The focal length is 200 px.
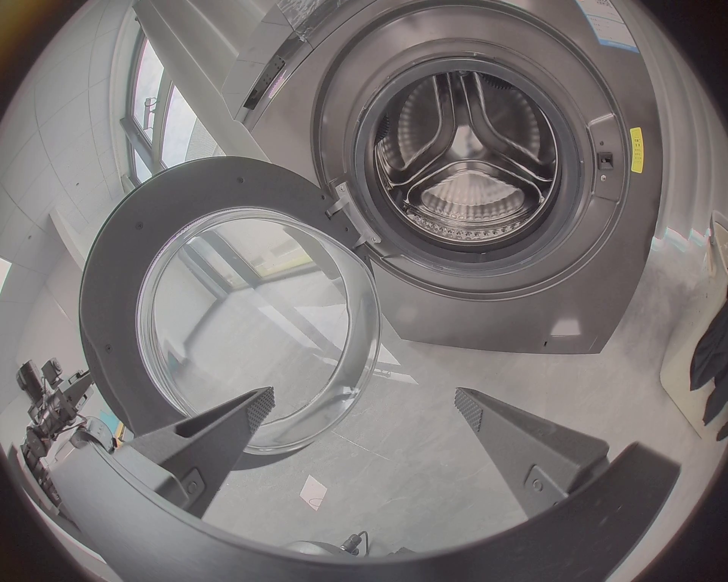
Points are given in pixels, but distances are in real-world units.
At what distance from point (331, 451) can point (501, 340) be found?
58.5cm

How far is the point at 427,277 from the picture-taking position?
1.271ft

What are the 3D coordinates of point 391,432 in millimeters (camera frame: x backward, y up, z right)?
(-472, -391, 74)

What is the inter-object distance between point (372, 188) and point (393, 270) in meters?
0.17

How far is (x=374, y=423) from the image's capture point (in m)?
0.51

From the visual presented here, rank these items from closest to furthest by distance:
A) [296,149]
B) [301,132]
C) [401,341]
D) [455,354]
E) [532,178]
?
1. [301,132]
2. [296,149]
3. [532,178]
4. [455,354]
5. [401,341]

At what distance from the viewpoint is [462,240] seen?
0.36 metres

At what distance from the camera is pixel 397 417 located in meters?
0.49

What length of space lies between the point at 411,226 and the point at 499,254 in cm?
17.4

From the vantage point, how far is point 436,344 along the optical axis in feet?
1.91

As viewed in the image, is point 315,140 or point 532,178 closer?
point 315,140

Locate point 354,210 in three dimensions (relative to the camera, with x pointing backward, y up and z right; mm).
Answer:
(-334, 142, -17)

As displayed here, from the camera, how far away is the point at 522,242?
0.26m

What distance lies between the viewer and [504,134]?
311 millimetres

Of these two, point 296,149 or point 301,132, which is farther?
point 296,149

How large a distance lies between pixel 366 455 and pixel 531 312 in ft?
1.78

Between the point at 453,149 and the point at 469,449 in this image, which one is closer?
the point at 469,449

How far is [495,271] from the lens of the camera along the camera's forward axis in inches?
11.39

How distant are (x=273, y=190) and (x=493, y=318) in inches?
18.45

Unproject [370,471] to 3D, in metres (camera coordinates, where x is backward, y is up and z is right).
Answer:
(-0.412, -0.484, 0.017)

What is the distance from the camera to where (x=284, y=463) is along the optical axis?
527mm

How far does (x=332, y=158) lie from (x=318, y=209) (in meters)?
0.09

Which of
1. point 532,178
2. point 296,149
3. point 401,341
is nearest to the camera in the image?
point 296,149
